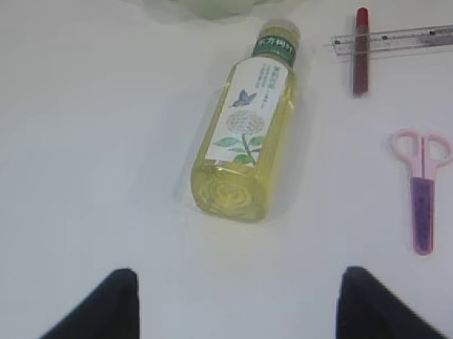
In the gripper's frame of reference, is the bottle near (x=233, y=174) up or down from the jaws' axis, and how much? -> Down by 64 mm.
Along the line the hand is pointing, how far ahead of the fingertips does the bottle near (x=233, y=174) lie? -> 241 mm.
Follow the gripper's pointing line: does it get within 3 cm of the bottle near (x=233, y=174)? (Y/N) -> N.
